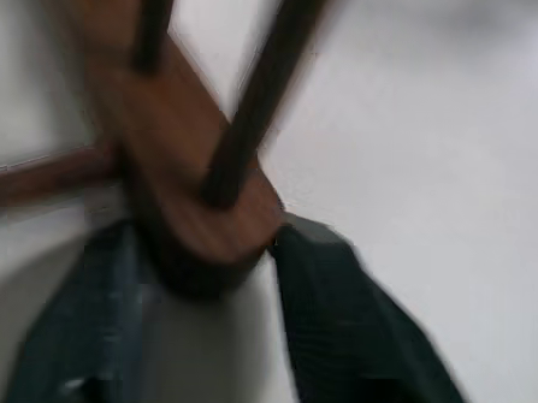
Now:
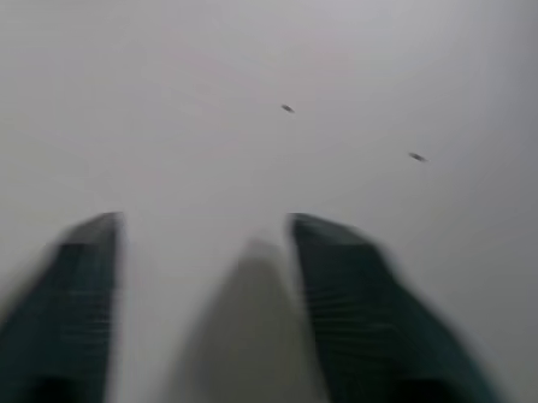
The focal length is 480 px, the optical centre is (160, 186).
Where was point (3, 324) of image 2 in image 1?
on the gripper
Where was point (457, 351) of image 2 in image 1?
on the gripper
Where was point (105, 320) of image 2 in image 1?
on the gripper
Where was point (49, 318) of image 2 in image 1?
on the gripper
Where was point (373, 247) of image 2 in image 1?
on the gripper
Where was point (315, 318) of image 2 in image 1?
on the gripper
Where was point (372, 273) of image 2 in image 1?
on the gripper
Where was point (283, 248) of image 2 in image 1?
moved
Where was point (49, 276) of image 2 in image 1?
on the gripper
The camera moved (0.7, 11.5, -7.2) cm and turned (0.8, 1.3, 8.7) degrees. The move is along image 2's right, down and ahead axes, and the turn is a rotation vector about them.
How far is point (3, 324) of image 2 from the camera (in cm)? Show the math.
Same point in image 1: it moves with the camera, so can't triangulate
Depth by eye: about 7.8 cm
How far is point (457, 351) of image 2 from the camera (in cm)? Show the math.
Same point in image 1: it moves with the camera, so can't triangulate
Depth by eye: about 6.6 cm
